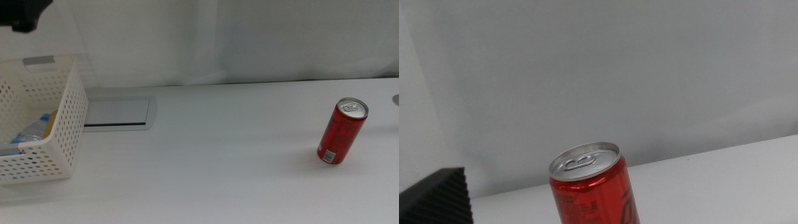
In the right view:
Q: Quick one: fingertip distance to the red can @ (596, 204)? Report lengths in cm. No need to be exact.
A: Something like 19 cm.
